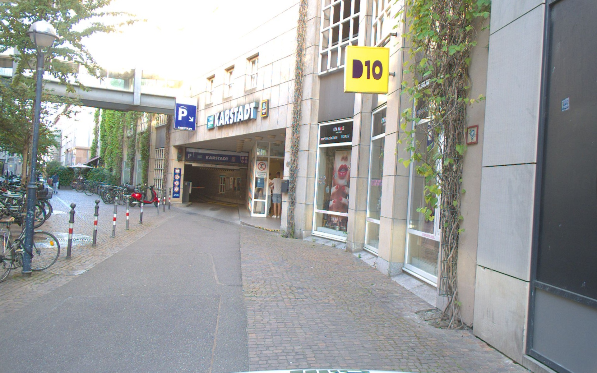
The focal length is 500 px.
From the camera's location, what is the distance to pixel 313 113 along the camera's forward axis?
14.7 m

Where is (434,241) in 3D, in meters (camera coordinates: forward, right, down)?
(8.14, 2.12, 0.89)

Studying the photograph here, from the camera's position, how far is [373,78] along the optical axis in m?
9.28

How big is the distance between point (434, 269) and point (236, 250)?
5128 millimetres

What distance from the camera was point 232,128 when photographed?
2022 centimetres

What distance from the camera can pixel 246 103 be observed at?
19.1 m

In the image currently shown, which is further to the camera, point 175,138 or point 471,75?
point 175,138

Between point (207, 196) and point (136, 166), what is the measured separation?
5.59 metres

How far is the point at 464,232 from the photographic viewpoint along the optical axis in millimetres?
5993

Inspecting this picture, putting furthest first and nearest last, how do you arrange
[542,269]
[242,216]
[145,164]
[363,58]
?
[145,164] → [242,216] → [363,58] → [542,269]

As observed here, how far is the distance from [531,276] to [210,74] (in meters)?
20.3

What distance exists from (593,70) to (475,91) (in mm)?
2045

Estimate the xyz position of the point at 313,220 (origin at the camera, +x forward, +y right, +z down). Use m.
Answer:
(14.77, 0.29, 1.05)

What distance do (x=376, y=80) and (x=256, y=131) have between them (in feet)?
30.4

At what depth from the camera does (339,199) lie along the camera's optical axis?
45.3 ft

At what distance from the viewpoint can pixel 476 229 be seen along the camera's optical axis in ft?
18.9

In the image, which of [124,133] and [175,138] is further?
[124,133]

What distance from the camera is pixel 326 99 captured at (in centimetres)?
1451

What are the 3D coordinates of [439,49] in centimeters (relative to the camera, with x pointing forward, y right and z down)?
(624, 169, -159)

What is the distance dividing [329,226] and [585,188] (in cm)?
1284

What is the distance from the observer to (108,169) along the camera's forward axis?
46.6m

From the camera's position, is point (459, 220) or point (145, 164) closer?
point (459, 220)

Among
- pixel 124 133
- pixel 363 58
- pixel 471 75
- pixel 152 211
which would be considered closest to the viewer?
pixel 471 75
